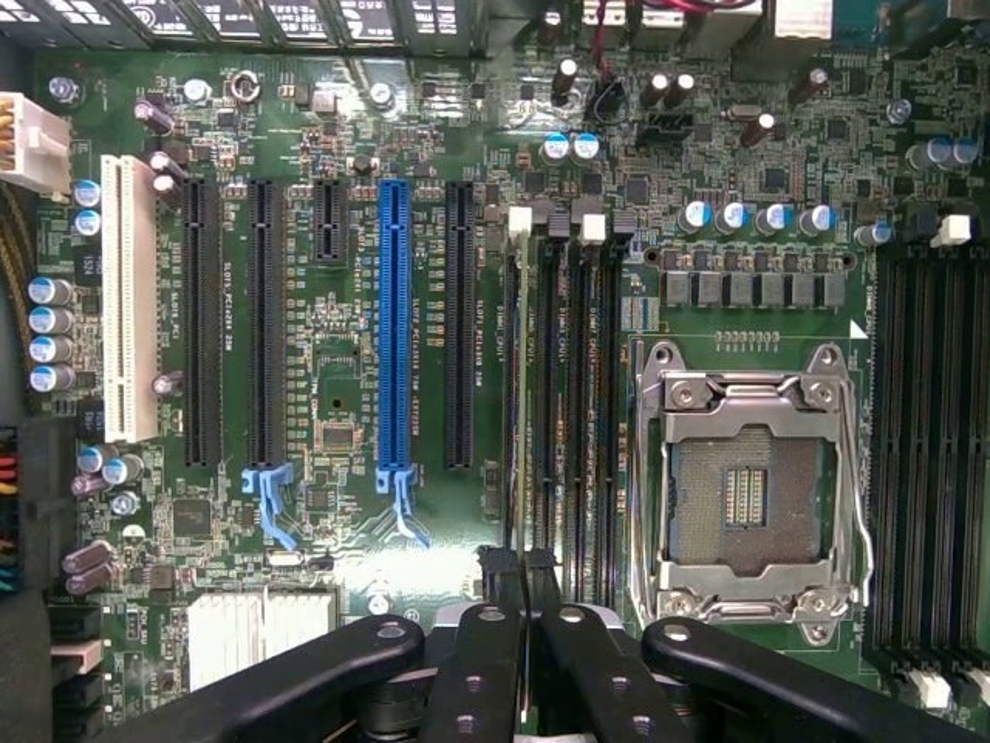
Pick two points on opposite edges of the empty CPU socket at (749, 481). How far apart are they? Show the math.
Actual size ~ 8.3 cm
Opposite edges: (747, 620), (752, 372)
Size in the image = sqrt((752 - 747)**2 + (620 - 372)**2) = 248 px
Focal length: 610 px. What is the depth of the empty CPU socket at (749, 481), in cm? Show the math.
Distance from the camera = focal length * actual size / size in the image = 610 * 8.3 / 248 = 20.4 cm
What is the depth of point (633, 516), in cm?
20.3
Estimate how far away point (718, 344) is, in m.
0.203
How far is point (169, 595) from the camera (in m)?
0.199
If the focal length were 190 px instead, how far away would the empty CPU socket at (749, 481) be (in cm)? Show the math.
Distance from the camera = focal length * actual size / size in the image = 190 * 8.3 / 248 = 6.4 cm
